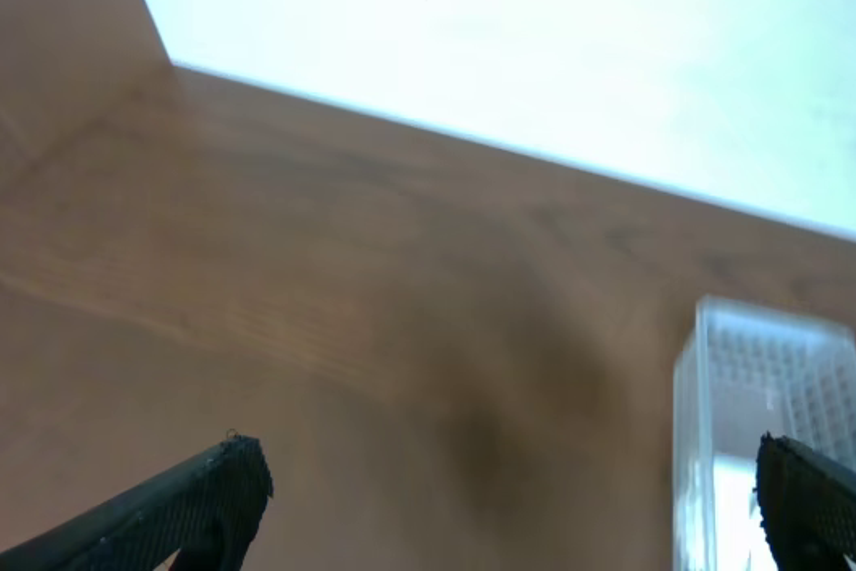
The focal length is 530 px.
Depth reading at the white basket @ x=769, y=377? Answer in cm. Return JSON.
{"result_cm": 46.8}
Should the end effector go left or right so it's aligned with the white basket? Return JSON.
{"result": "right"}
